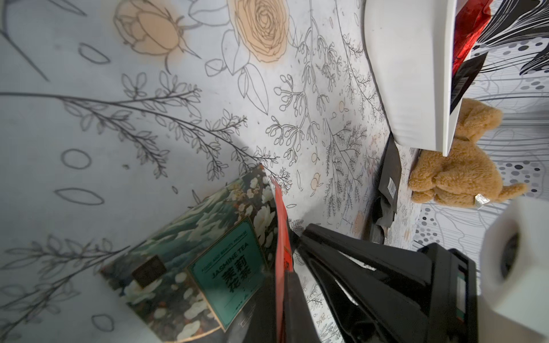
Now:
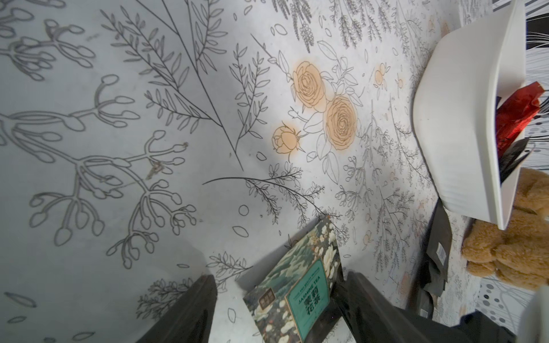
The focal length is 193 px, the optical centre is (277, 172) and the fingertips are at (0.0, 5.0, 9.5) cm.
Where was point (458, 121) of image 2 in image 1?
[414, 25]
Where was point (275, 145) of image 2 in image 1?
[127, 35]
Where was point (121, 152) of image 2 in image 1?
out of view
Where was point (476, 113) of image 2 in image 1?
[435, 11]
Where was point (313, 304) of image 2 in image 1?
[239, 278]
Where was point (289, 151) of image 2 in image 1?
[164, 51]
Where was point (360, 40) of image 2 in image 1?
out of view
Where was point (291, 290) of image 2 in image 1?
[198, 259]
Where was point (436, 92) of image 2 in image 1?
out of view
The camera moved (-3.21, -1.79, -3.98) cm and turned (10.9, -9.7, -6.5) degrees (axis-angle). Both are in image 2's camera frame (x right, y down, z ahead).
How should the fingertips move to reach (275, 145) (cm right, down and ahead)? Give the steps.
In image 1: (127, 35)
Lens distortion: small
Without the rotation = (127, 35) rotated by (-10.9, 9.7, 6.5) degrees = (197, 83)
Parallax in x = 197 - 275 = -78 px
Pixels from centre = 197 - 277 = -80 px
Depth = (focal length * move right - pixels from centre * move ahead) / parallax = (193 * (-3.21) - (-80) * (-3.98)) / (-78) = (-619.53 - 318.4) / (-78) = -937.93 / (-78) = 12.0 cm
Right of the camera = (x - centre x) * depth / focal length = (275 - 277) * 12.0 / 193 = -0.1 cm
Down from the camera = (y - centre y) * depth / focal length = (145 - 172) * 12.0 / 193 = -1.7 cm
From the fingertips = (right, down, depth) - fingertips = (-0.1, -1.7, 12.0) - (0.0, 5.0, 9.5) = (-0.1, -6.7, 2.5) cm
If I closed now, would that point be between the fingertips? no
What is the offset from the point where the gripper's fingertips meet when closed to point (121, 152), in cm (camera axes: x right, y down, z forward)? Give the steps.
In image 1: out of view, so can't triangulate
Estimated depth: about 7.7 cm
Right of the camera = (x - centre x) * depth / focal length = (121 - 277) * 7.7 / 193 = -6.2 cm
Down from the camera = (y - centre y) * depth / focal length = (152 - 172) * 7.7 / 193 = -0.8 cm
From the fingertips = (right, down, depth) - fingertips = (-6.2, -0.8, 7.7) - (0.0, 5.0, 9.5) = (-6.2, -5.8, -1.8) cm
If I closed now, would that point be between the fingertips? no
